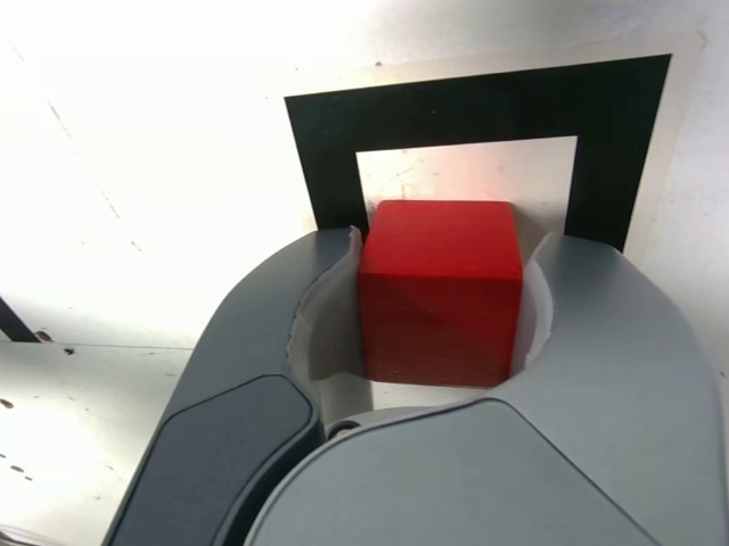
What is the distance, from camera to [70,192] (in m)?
0.163

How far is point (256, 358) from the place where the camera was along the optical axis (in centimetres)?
7.9

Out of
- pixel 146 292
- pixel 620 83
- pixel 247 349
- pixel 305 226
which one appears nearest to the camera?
pixel 247 349

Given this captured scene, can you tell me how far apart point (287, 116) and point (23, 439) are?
1.120 ft

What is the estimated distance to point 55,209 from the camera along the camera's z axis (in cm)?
17.0

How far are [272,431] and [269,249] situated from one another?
10.3 centimetres

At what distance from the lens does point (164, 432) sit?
0.068 m

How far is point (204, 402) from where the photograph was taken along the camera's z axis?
72 millimetres

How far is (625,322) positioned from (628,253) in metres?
0.075

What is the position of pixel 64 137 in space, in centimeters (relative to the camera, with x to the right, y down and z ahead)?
(-9.9, -4.6, 14.7)

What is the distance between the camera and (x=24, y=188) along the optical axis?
0.165 metres

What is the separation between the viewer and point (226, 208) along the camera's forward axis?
0.504 ft

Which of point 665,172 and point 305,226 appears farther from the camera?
point 305,226

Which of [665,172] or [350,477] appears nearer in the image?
[350,477]

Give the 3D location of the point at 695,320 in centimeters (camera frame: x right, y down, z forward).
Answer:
(11.2, 1.6, 14.8)

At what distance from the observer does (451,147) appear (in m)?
0.125

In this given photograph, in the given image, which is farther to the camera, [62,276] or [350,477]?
[62,276]

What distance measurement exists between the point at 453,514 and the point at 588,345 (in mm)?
36

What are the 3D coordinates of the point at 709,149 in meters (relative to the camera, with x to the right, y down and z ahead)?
(0.090, -0.032, 0.113)

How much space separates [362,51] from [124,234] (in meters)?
0.116

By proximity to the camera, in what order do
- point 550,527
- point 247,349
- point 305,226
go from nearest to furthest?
point 550,527 → point 247,349 → point 305,226

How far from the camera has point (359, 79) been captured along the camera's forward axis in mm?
118

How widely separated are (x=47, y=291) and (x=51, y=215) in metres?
0.051
